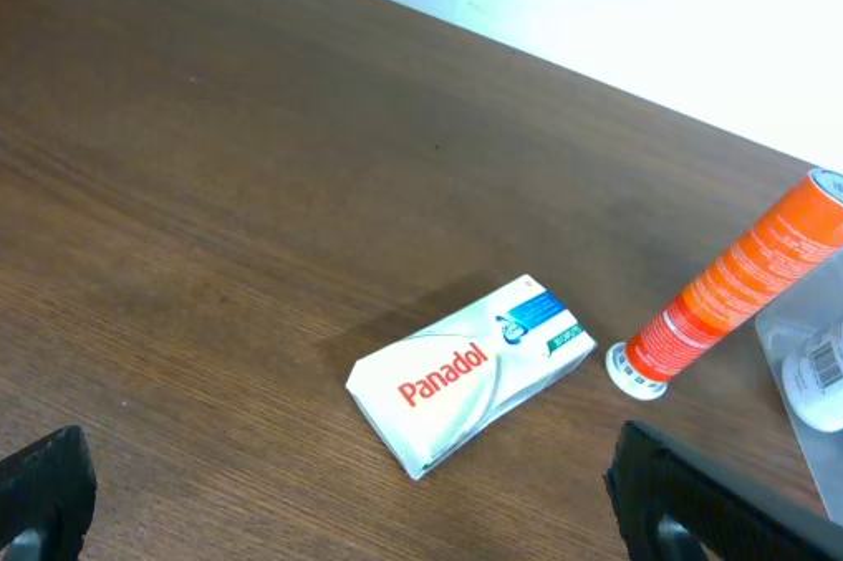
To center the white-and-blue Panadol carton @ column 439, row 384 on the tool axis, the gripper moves 3.6 centimeters right and 7.6 centimeters down.
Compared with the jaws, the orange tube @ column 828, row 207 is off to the right.
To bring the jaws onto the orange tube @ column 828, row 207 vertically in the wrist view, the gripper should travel 0.4 centimeters up.
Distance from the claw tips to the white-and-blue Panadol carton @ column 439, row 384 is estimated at 14.2 centimeters.
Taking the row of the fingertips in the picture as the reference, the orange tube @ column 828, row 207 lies above it.
